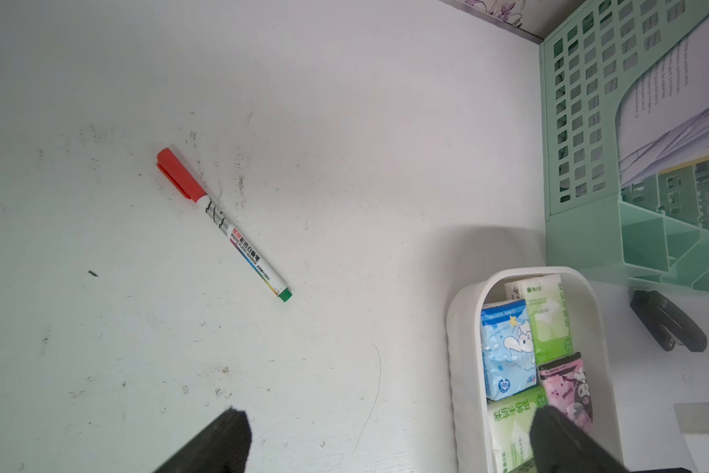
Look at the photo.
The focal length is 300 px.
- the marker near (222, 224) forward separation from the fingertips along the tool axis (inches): 6.4
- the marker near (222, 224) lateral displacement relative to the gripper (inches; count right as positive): -5.4
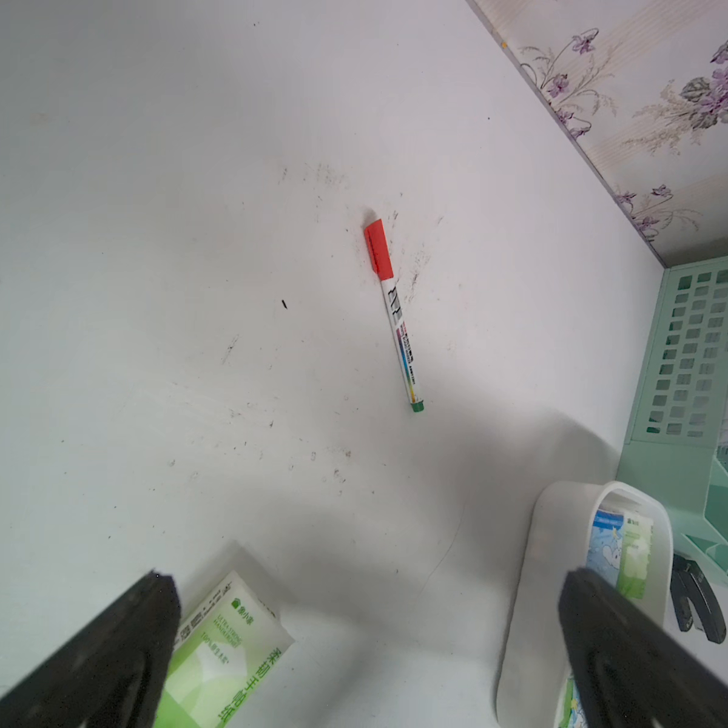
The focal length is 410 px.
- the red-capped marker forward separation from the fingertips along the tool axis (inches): 9.2
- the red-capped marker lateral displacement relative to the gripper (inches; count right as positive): 0.7
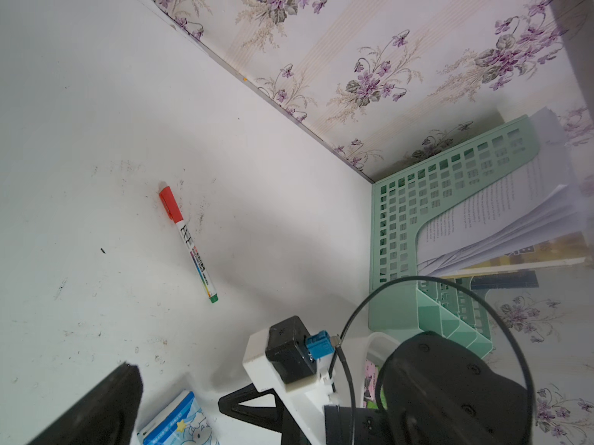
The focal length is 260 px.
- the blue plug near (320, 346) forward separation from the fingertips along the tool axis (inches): 2.9
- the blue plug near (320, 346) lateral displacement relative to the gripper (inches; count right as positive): 1.7
